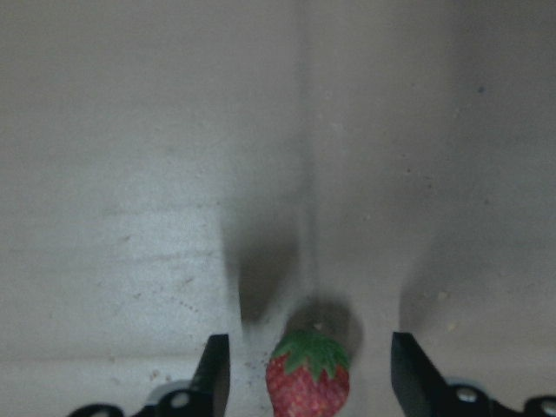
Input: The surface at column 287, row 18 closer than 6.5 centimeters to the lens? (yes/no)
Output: no
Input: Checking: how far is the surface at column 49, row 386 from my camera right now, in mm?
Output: The depth is 176 millimeters.
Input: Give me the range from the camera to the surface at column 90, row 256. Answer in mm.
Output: Around 163 millimeters.
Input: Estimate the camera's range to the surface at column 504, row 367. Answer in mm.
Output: The depth is 165 millimeters.
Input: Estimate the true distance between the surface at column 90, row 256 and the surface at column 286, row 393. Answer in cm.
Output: ~9.3 centimeters
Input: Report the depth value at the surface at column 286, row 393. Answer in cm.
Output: It's 14.5 centimeters away.
